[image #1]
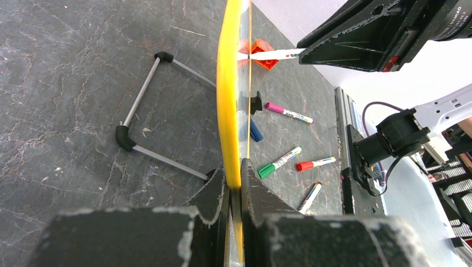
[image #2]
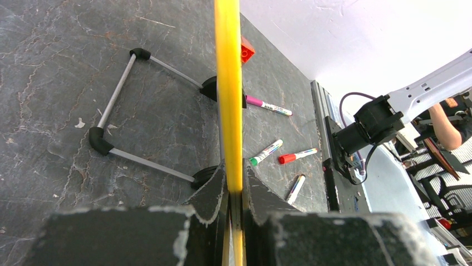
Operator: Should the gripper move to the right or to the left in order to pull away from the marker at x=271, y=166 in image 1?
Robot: left
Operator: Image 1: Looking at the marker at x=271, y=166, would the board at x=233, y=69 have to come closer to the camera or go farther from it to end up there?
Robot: farther
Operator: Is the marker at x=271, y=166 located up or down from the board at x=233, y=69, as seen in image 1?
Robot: down
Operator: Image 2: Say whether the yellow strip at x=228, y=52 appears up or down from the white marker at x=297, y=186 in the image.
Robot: up
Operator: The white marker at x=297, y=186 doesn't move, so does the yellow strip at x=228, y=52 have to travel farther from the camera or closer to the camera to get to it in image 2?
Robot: farther
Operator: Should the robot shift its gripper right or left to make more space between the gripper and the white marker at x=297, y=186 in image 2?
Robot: left
